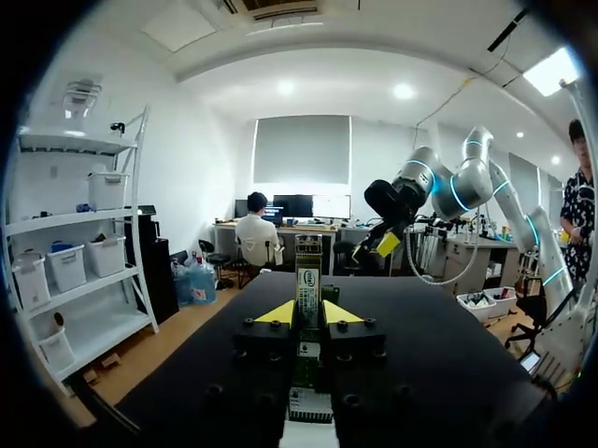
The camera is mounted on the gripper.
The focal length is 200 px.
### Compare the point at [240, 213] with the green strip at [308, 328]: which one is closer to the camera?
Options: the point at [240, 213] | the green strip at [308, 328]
the green strip at [308, 328]

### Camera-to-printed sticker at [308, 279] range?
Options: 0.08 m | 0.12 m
0.12 m

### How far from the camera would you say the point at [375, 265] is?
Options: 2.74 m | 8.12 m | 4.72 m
2.74 m

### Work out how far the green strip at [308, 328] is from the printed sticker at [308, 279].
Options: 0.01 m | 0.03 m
0.03 m

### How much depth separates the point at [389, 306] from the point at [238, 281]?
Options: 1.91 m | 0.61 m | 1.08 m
1.91 m

